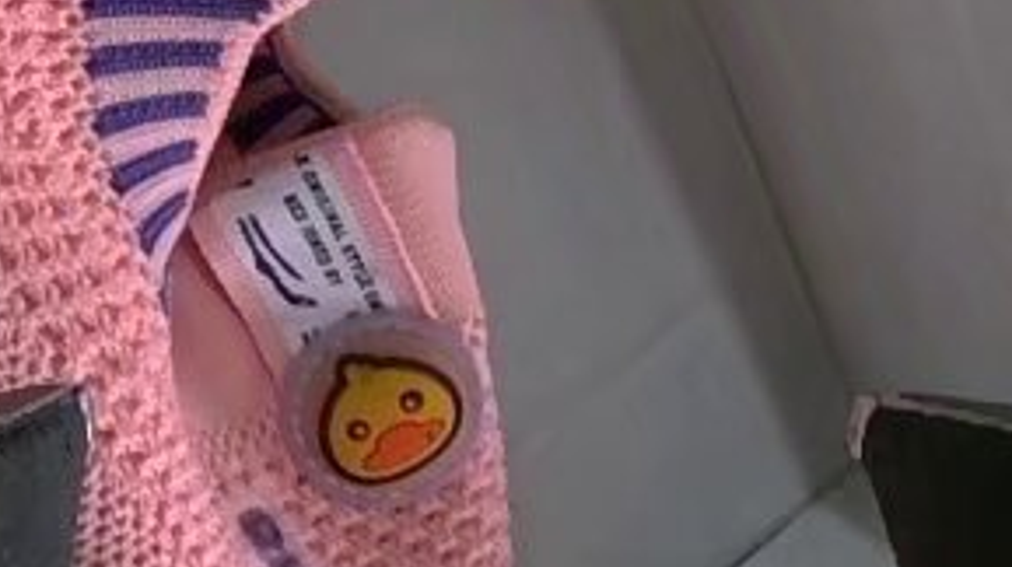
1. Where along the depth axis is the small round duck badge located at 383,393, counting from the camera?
I'd say 151 mm.
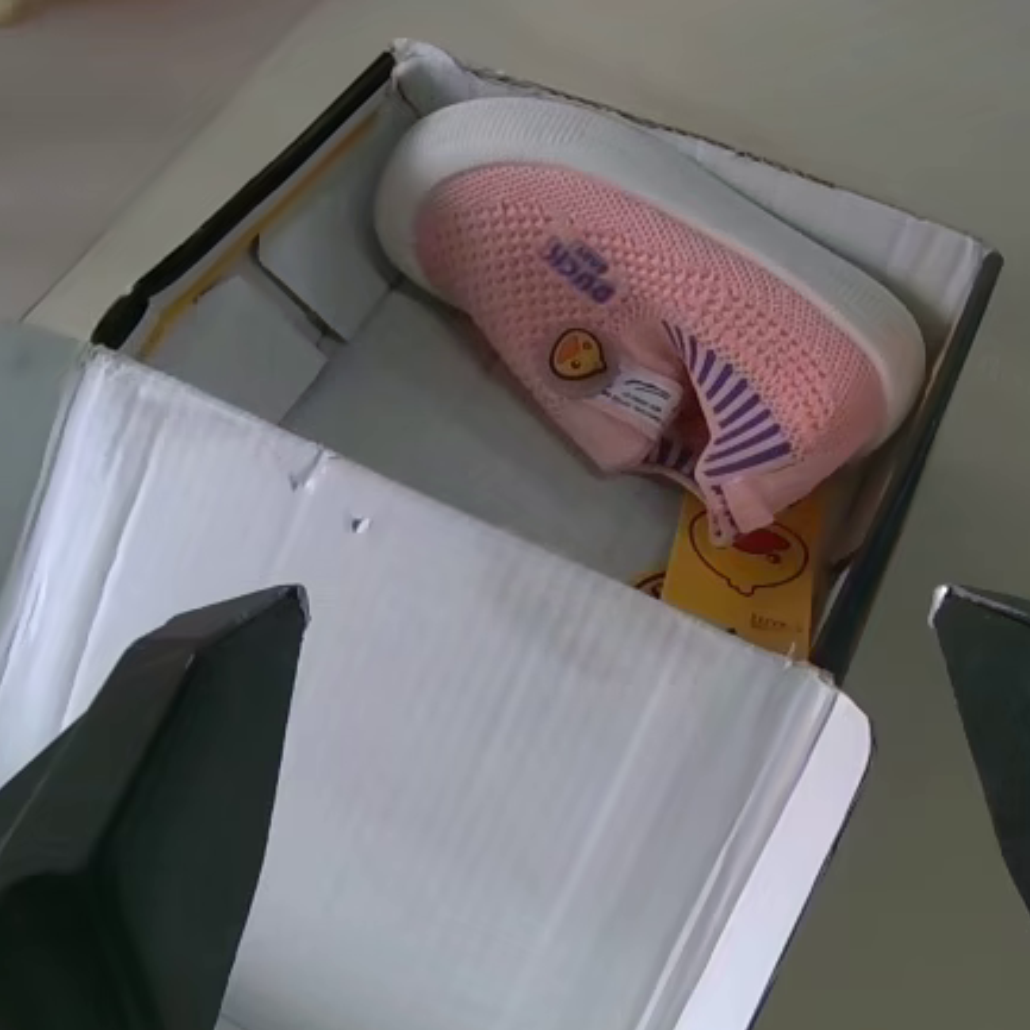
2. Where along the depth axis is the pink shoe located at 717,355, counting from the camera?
I'd say 240 mm.
